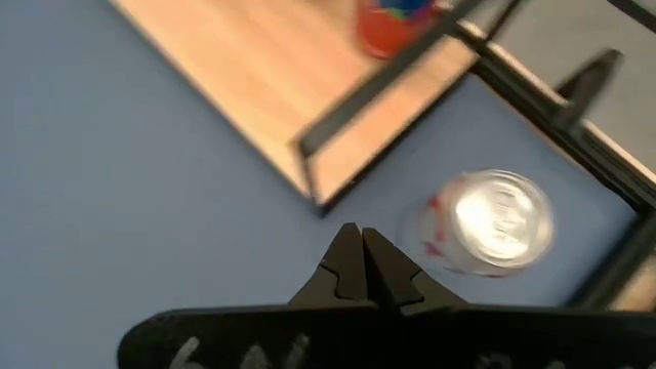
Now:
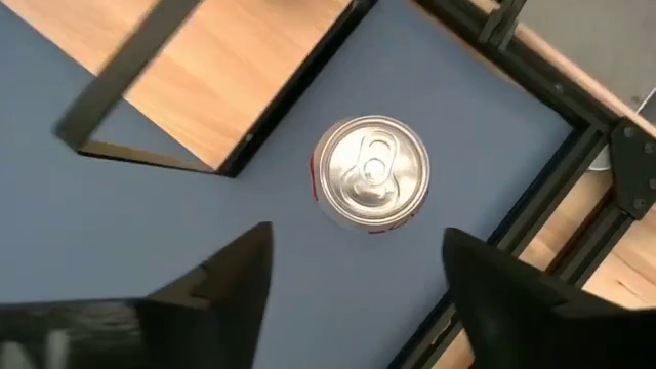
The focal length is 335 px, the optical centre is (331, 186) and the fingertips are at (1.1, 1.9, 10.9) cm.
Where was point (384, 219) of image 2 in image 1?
[508, 262]
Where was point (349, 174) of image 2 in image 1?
[484, 216]
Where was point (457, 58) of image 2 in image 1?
[529, 140]
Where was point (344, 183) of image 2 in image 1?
[478, 223]
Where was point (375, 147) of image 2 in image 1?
[505, 197]
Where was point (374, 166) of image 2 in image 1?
[504, 213]
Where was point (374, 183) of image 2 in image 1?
[505, 227]
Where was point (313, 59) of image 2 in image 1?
[411, 122]
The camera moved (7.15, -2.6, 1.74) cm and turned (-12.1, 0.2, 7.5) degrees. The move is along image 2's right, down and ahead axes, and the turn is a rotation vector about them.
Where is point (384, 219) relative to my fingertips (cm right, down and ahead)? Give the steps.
Match in image 1: (508, 262)
Lens distortion: small
Without the rotation = (508, 262) rotated by (12.1, -0.2, -7.5) degrees = (507, 167)
Shift in x = 507 - 384 = 123 px
Pixels from centre = 507 - 331 = 176 px
Depth = (focal length * move right - pixels from centre * move ahead) / shift = (335 * 7.15 - 176 * 1.74) / 123 = (2395.25 - 306.24) / 123 = 2089.01 / 123 = 17.0 cm
Right of the camera = (x - centre x) * depth / focal length = (384 - 331) * 17.0 / 335 = 2.7 cm
Down from the camera = (y - centre y) * depth / focal length = (219 - 186) * 17.0 / 335 = 1.7 cm
Offset = (right, down, depth) - fingertips = (2.7, 1.7, 17.0) - (1.1, 1.9, 10.9) = (1.6, -0.2, 6.1) cm
Between the fingers? no
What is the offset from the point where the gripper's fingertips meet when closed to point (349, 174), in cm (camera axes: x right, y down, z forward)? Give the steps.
Match in image 1: (484, 216)
Lens distortion: small
Without the rotation = (484, 216) rotated by (12.1, -0.2, -7.5) degrees = (482, 125)
Shift in x = 482 - 349 = 133 px
Pixels from centre = 482 - 331 = 151 px
Depth = (focal length * move right - pixels from centre * move ahead) / shift = (335 * 7.15 - 151 * 1.74) / 133 = (2395.25 - 262.74) / 133 = 2132.51 / 133 = 16.0 cm
Right of the camera = (x - centre x) * depth / focal length = (349 - 331) * 16.0 / 335 = 0.9 cm
Down from the camera = (y - centre y) * depth / focal length = (174 - 186) * 16.0 / 335 = -0.6 cm
Offset = (right, down, depth) - fingertips = (0.9, -0.6, 16.0) - (1.1, 1.9, 10.9) = (-0.2, -2.5, 5.1) cm
Between the fingers? no
